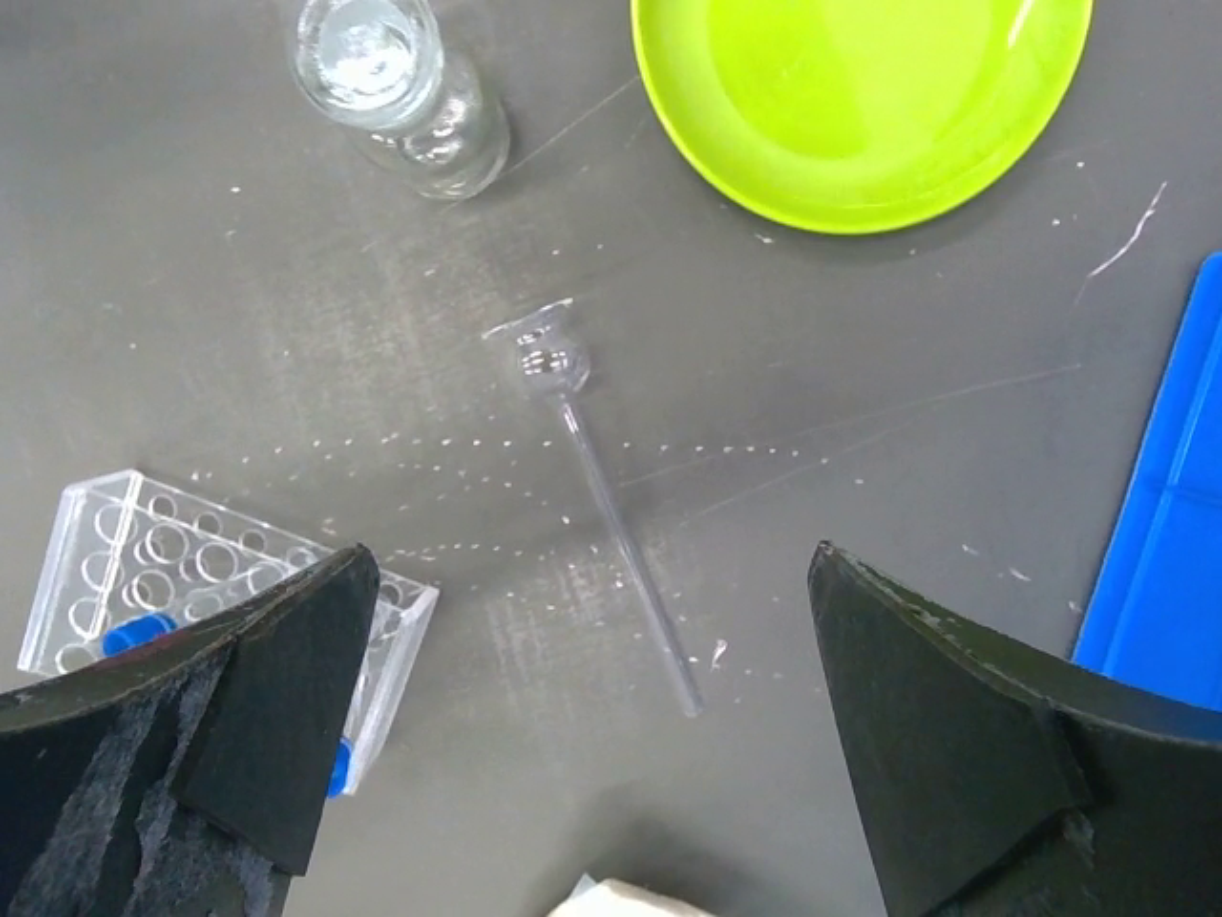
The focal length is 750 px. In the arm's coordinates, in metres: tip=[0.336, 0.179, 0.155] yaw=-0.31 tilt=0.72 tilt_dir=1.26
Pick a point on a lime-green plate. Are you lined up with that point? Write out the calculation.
Lime-green plate: at (842, 115)
Spot straight below the gripper: (597, 461)
Error right in the picture ≈ 0.086 m
Error up in the picture ≈ 0.125 m
Picture right, in the arm's axes = (cos(yaw), sin(yaw)) = (cos(-0.31), sin(-0.31)) = (0.952, -0.305)
Picture up, in the arm's axes = (-sin(yaw), cos(yaw)) = (0.305, 0.952)
Move = error right × picture right + error up × picture up = 0.086 × (0.952, -0.305) + 0.125 × (0.305, 0.952) = (0.120, 0.093) m
New position = tip + move = (0.336, 0.179) + (0.120, 0.093) = (0.456, 0.272) m
Distance to move = √(0.120² + 0.093²) = 0.152 m
Lined up (within 0.02 m)? 0.152 ≥ 0.02, so no
